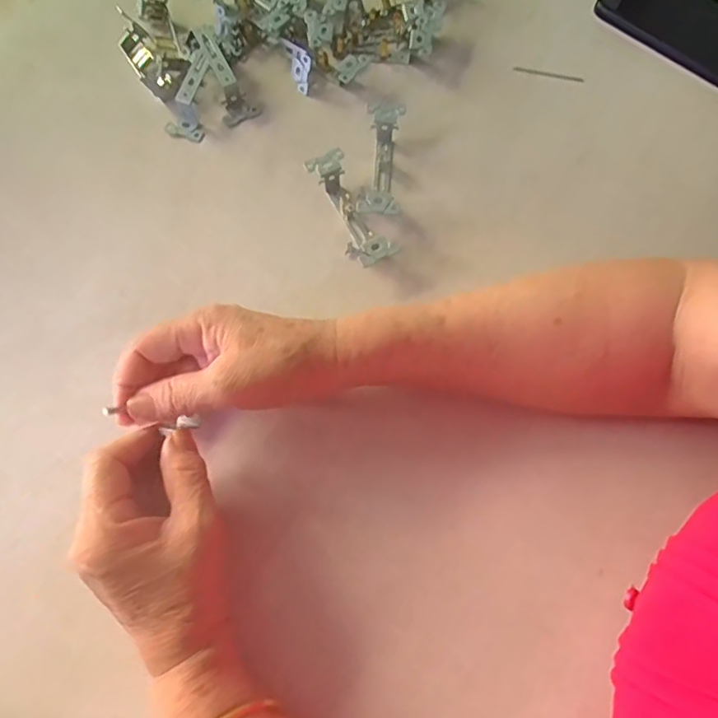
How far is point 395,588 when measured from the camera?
0.347 meters

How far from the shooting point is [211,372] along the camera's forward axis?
1.004 ft

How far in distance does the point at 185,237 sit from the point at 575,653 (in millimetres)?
404

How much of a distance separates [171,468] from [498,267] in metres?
0.268

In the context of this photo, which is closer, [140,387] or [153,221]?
[140,387]

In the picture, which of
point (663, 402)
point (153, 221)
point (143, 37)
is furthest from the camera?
point (143, 37)

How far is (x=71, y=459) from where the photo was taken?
37.6 cm

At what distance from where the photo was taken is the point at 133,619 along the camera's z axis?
28.3 cm

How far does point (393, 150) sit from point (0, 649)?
460 millimetres

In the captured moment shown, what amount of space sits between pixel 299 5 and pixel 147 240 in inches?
9.99

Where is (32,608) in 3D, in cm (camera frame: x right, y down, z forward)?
(-21.4, 16.4, 35.1)

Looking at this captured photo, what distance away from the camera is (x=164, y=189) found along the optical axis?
443mm

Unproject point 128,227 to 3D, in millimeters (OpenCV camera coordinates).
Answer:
(-187, -107, 434)

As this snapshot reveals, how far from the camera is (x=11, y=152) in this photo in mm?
449

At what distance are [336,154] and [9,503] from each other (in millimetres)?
350

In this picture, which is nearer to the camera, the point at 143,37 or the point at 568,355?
the point at 568,355

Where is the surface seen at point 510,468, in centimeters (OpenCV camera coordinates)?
(10.4, 7.5, 36.7)

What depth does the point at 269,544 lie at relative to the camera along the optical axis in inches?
13.99

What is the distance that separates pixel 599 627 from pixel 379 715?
14.7 cm

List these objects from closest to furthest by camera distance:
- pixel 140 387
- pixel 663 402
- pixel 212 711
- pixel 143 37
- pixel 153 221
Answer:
pixel 212 711 → pixel 140 387 → pixel 663 402 → pixel 153 221 → pixel 143 37

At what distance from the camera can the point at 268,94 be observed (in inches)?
18.57

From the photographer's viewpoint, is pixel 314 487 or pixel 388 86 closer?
pixel 314 487

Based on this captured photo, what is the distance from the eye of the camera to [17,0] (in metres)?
0.515
